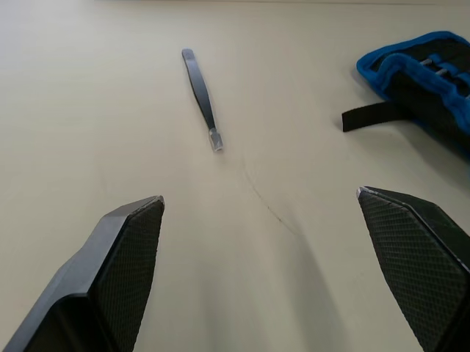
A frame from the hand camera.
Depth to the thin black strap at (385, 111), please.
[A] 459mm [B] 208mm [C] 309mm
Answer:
B
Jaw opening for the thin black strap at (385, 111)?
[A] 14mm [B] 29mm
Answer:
A
